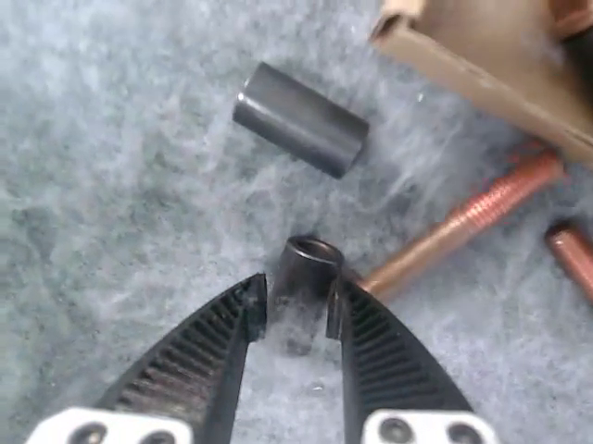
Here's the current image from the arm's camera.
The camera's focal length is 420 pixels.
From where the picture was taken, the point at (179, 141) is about 12.4 centimetres away.
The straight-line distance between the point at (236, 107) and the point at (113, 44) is 4.2 centimetres.
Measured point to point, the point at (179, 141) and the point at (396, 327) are 8.1 centimetres apart.
